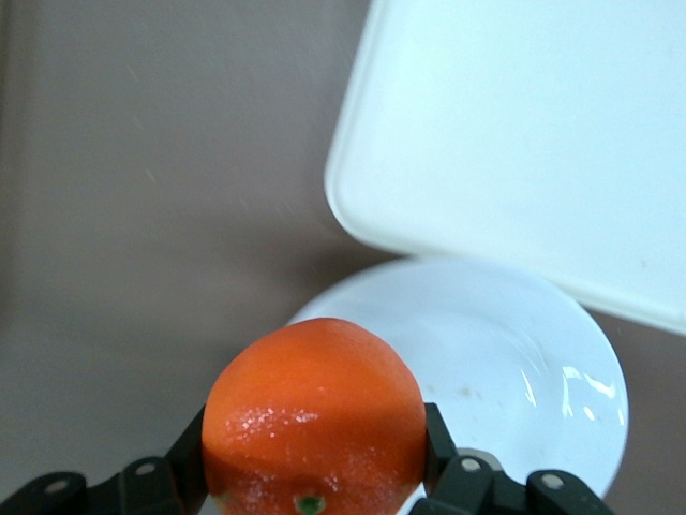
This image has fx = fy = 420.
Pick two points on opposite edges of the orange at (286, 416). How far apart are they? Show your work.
True size ≈ 6.7 cm
Endpoints: (204, 416), (424, 416)
Size in the image = 424 - 204 = 220 px
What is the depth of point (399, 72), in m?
0.223
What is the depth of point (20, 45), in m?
0.222
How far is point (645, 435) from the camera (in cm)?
28.3
